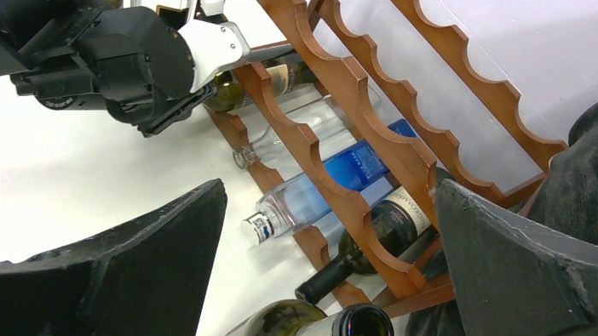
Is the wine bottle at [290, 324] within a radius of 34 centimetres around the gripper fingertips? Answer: yep
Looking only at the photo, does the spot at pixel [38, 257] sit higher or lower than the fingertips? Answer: lower
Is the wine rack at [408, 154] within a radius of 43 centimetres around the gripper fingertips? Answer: yep
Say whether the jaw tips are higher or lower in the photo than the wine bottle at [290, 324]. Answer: higher
